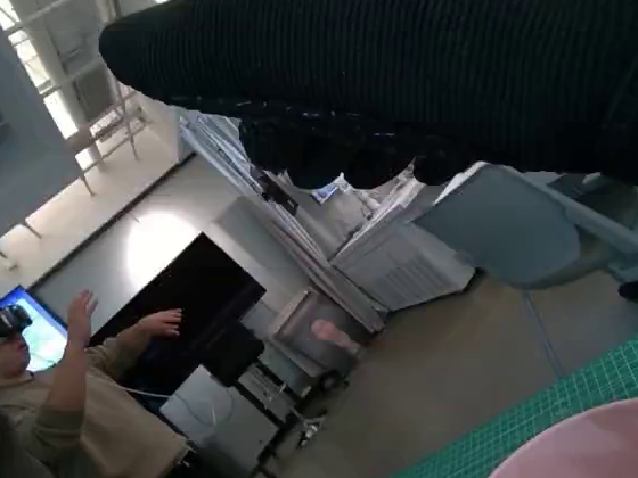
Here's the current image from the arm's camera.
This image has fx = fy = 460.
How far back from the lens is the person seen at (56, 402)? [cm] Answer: 101 centimetres
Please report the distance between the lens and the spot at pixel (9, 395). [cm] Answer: 112 centimetres
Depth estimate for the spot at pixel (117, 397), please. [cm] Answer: 128 centimetres
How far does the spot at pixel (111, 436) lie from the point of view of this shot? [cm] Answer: 117 centimetres
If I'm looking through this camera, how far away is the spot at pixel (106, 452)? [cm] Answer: 114 centimetres
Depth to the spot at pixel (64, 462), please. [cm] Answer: 106 centimetres
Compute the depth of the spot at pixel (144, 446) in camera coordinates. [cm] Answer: 121 centimetres
